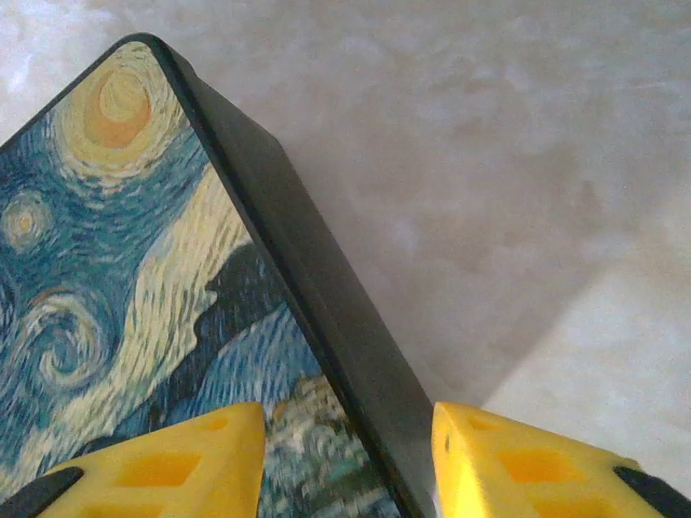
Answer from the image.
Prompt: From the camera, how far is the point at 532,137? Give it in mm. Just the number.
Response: 177

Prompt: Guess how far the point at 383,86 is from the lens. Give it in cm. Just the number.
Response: 20

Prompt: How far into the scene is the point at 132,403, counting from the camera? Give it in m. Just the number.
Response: 0.12

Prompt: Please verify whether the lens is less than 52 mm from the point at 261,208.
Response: Nope

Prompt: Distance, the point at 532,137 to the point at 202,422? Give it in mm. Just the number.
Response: 166

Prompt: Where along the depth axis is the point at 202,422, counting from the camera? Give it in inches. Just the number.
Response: 3

